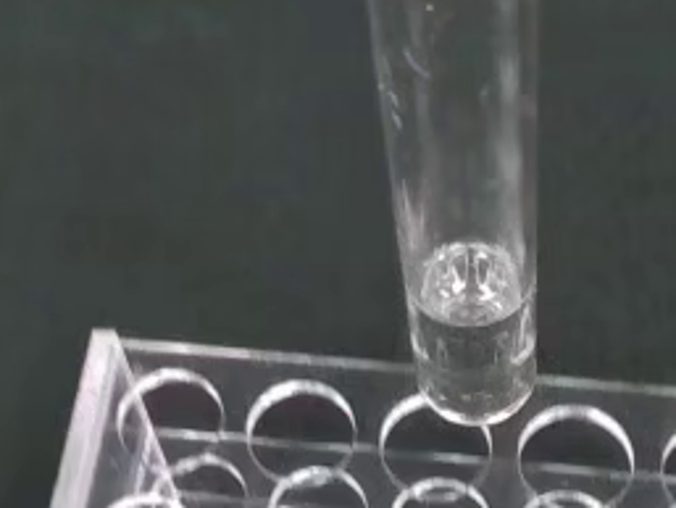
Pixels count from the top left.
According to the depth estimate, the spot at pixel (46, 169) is 41.0 centimetres from the camera.
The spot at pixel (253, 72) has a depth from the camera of 42.2 centimetres.
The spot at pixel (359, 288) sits 38.4 centimetres from the camera.
